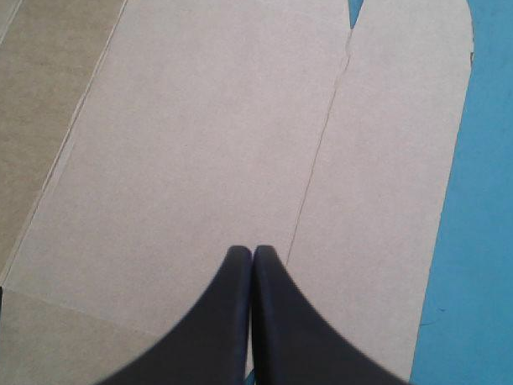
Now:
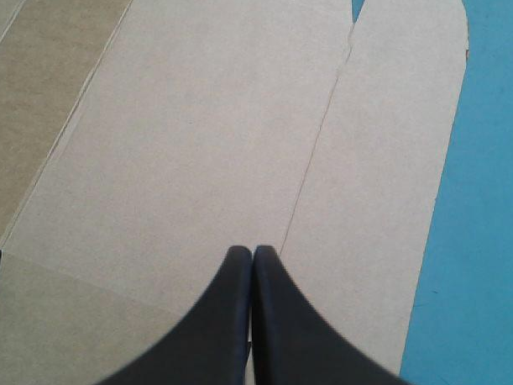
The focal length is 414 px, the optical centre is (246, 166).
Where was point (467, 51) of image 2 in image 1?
[472, 54]
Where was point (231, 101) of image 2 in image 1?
[226, 119]
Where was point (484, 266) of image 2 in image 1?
[493, 281]
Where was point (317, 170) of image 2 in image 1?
[318, 188]
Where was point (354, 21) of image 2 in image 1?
[352, 27]
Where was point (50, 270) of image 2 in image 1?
[52, 305]
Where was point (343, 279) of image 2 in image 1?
[348, 301]
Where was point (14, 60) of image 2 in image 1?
[4, 88]
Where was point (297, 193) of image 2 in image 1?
[298, 214]
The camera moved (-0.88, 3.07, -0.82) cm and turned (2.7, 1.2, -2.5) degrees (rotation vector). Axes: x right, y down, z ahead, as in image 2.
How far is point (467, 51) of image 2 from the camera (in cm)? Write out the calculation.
In image 1: (472, 54)
Lens distortion: small
Without the rotation = (472, 54) rotated by (-2.7, -1.2, 2.5) degrees = (463, 85)
Parallax in y = 85 - 51 = 34 px
Pixels from centre = 85 - 166 = -81 px
Depth = (focal length * move down - pixels from centre * move ahead) / parallax = (414 * 3.07 - (-81) * (-0.82)) / 34 = (1270.98 - 66.42) / 34 = 1204.56 / 34 = 35.4 cm
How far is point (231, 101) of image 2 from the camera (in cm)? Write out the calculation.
In image 1: (226, 119)
Lens distortion: small
Without the rotation = (226, 119) rotated by (-2.7, -1.2, 2.5) degrees = (219, 138)
Parallax in y = 138 - 101 = 37 px
Pixels from centre = 138 - 166 = -28 px
Depth = (focal length * move down - pixels from centre * move ahead) / parallax = (414 * 3.07 - (-28) * (-0.82)) / 37 = (1270.98 - 22.96) / 37 = 1248.02 / 37 = 33.7 cm
